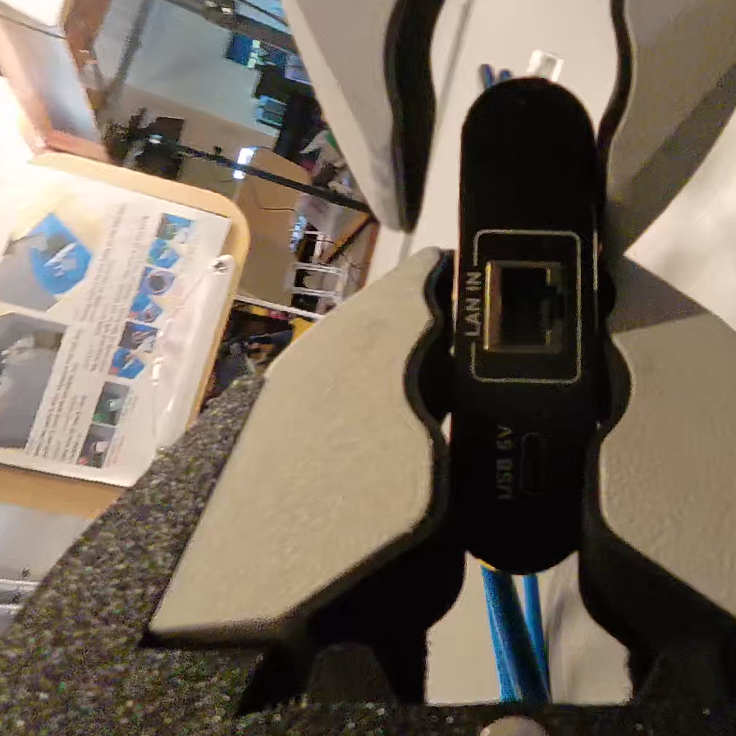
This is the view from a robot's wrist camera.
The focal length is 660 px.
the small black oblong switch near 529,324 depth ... 3.9 in.
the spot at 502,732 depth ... 2.1 in.
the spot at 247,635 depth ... 2.7 in.
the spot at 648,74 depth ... 3.3 in.
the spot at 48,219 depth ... 29.0 in.
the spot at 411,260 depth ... 4.7 in.
